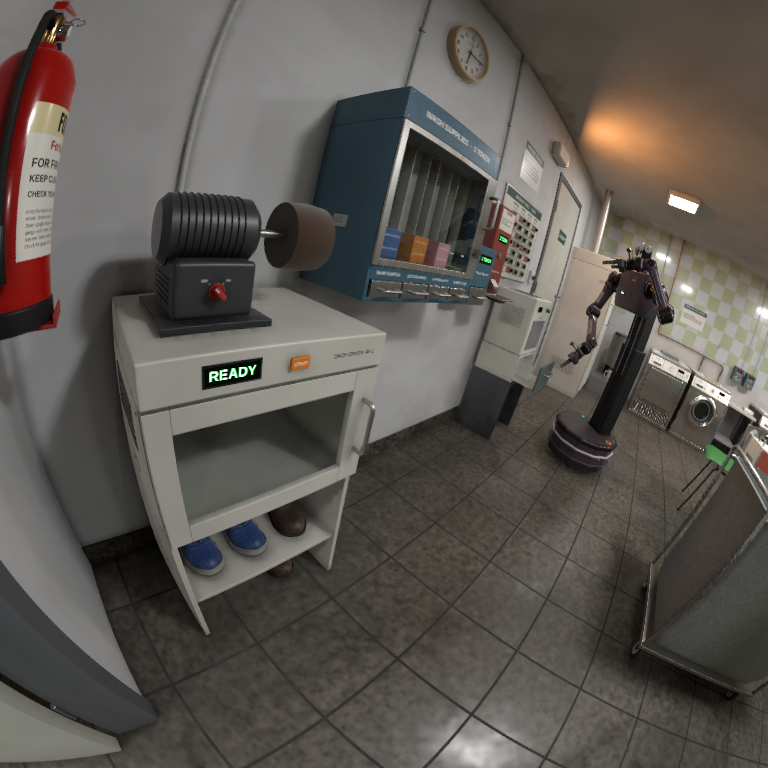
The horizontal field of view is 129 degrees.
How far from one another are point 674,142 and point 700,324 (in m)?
3.101

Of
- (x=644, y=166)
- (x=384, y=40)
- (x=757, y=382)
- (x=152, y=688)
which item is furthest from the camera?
(x=757, y=382)

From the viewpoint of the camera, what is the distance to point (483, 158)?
0.953 meters

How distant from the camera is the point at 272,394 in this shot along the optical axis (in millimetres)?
585

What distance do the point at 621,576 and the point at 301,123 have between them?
227.6 cm

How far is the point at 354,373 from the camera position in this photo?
72.8 cm

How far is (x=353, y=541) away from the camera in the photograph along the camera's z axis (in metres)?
1.270

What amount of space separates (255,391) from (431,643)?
3.261 ft

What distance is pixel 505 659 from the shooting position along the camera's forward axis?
855mm

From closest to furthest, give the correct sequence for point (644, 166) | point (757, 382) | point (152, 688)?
point (152, 688) → point (644, 166) → point (757, 382)

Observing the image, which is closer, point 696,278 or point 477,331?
point 477,331

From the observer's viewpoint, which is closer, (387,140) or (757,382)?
(387,140)

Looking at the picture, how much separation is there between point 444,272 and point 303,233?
22.00 inches

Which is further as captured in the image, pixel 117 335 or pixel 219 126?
pixel 219 126

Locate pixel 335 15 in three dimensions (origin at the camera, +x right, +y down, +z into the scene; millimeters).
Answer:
(-148, -1127, 596)

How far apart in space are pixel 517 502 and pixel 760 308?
4.722 meters

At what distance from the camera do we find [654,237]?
341.8 centimetres

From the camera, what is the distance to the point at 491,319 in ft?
6.902

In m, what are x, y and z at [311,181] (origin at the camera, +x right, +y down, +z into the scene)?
(-0.219, -0.612, 0.893)

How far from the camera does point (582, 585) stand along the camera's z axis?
1.181 meters

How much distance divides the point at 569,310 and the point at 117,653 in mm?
4312

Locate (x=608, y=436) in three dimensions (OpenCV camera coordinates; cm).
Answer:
(163.8, 38.3, 210.2)

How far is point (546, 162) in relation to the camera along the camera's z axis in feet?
6.367
